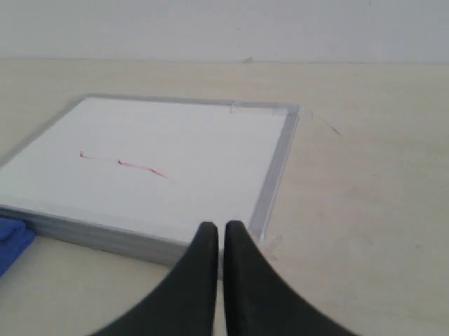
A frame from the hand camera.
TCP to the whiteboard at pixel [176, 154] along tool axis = 343 mm
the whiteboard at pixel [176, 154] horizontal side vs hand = left
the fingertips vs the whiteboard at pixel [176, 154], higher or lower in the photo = lower
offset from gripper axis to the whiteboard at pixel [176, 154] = left by 60 mm, down by 95 mm
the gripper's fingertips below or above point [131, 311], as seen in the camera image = above
